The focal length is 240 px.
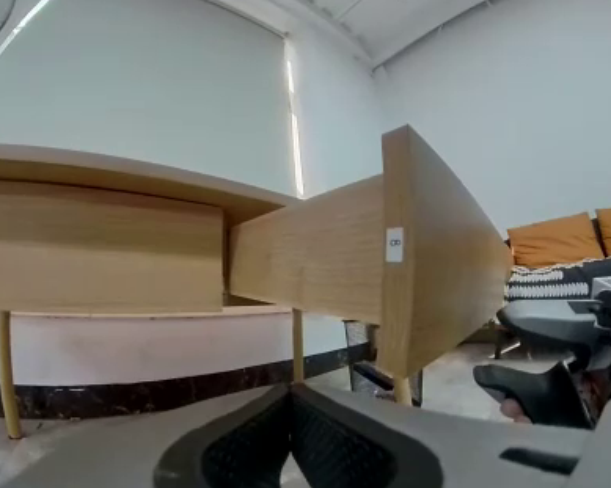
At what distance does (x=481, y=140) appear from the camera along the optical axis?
61.25 inches

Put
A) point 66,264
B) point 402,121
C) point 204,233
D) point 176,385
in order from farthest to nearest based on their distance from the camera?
point 402,121
point 176,385
point 204,233
point 66,264

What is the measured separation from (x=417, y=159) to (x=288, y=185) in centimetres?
127.9

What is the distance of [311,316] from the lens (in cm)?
99.1

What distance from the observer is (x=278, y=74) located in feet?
5.096

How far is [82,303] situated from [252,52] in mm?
1917

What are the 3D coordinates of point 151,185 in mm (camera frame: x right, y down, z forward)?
(-141, -57, 193)

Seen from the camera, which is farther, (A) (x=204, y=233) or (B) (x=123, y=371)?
(B) (x=123, y=371)

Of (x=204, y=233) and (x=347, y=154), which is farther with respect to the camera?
(x=347, y=154)

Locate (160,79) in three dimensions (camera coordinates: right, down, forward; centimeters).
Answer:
(-68.9, -84.2, 94.7)

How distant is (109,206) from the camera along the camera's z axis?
0.177 meters

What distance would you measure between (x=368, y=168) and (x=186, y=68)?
4.187 feet

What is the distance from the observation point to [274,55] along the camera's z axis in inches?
62.30

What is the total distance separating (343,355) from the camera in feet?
3.453

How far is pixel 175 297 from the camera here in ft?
0.659

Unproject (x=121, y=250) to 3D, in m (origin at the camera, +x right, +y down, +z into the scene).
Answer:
(-0.163, 0.002, 0.177)

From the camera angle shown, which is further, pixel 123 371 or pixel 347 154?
pixel 347 154

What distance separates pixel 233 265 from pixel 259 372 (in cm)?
68.7

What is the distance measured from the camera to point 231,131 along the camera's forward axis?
116.5 centimetres

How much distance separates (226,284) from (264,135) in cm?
126.6

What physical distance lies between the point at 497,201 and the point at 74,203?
2029mm

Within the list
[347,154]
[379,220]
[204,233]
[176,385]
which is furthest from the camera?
[347,154]

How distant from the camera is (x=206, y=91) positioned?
1.112 metres
